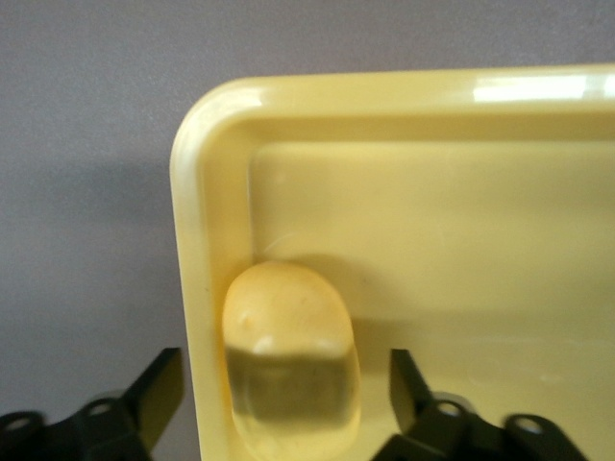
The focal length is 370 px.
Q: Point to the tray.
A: (432, 230)
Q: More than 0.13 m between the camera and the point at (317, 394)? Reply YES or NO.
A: YES
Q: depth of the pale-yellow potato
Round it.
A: The camera is separated from the pale-yellow potato by 0.15 m.
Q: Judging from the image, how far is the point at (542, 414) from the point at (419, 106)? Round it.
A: The vector from the point at (542, 414) to the point at (419, 106) has a length of 0.16 m.
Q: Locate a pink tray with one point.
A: I don't see a pink tray.
